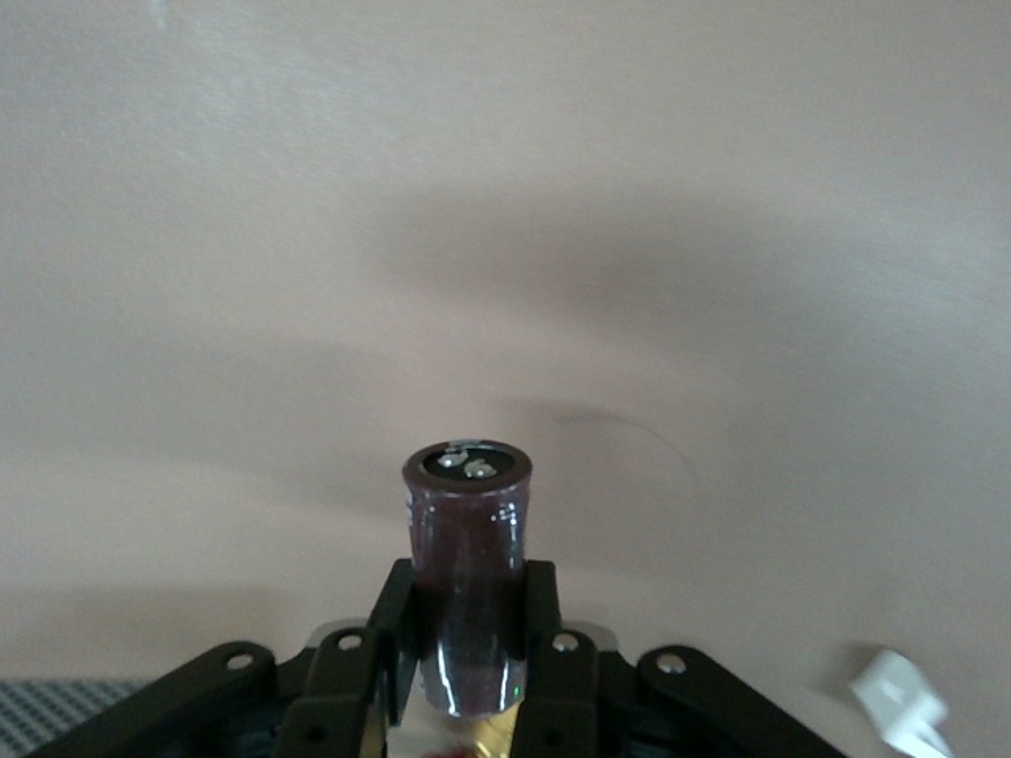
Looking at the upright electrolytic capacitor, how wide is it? about 2.4cm
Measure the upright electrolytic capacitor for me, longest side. about 6.6cm
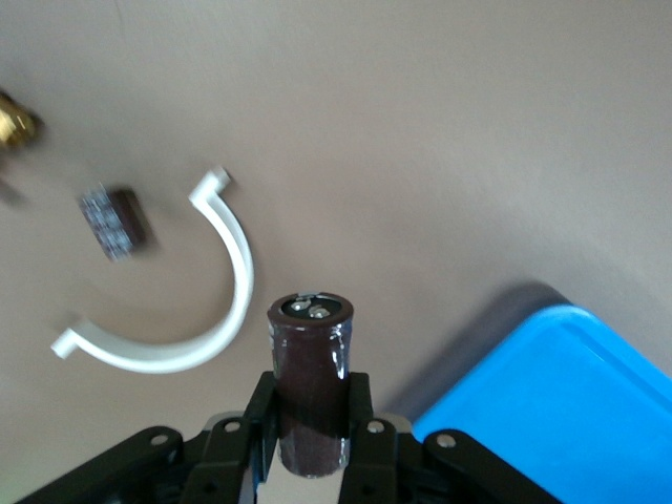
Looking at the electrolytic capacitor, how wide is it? about 2.5cm
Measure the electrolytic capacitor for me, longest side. about 6.5cm
